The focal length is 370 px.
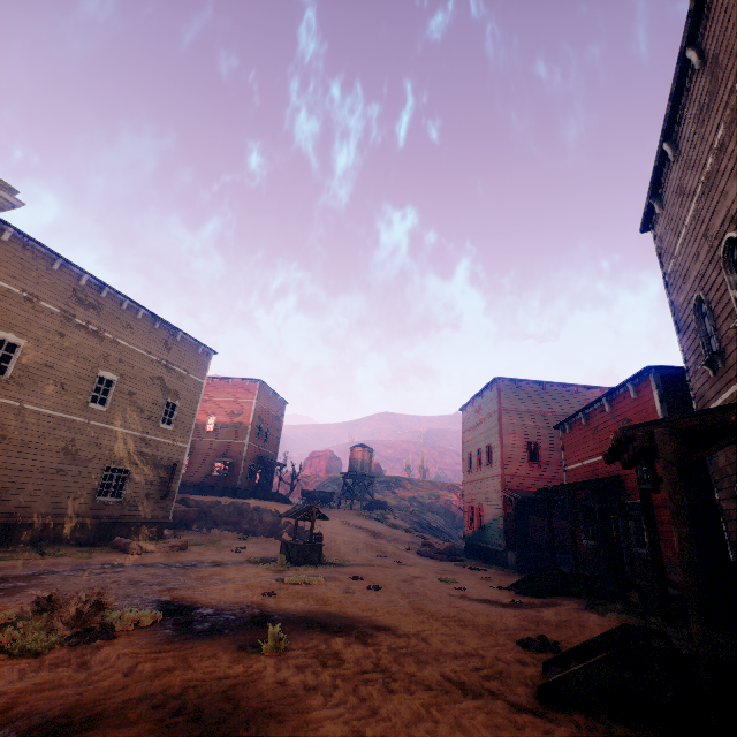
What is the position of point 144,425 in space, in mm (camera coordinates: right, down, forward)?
(-11539, 2937, 18984)

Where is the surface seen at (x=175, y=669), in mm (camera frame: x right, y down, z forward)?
(-2699, 4214, 5156)

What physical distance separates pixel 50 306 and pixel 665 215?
21623 mm

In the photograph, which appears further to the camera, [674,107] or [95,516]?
[95,516]

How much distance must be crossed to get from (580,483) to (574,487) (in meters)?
0.58

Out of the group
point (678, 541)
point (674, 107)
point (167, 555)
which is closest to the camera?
point (678, 541)

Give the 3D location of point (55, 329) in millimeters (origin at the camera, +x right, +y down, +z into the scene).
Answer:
(-12892, -1591, 15195)

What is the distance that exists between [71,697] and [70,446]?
14.5 meters

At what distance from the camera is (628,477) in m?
12.5

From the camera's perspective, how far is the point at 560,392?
24000mm

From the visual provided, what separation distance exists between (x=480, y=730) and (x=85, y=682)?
4.94 metres

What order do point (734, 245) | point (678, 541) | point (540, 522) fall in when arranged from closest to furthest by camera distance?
1. point (678, 541)
2. point (734, 245)
3. point (540, 522)

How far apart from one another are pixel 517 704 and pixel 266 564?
11.3 m

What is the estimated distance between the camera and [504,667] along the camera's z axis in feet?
20.5

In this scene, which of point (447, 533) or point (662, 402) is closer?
point (662, 402)

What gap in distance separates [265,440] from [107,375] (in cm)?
2267

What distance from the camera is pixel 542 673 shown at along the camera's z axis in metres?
6.11

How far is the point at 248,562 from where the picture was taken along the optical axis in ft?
48.8

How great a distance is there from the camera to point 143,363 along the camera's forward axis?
62.5 feet

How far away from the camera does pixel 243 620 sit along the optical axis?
753 cm

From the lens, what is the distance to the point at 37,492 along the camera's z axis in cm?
1440

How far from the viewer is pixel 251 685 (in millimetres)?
4883
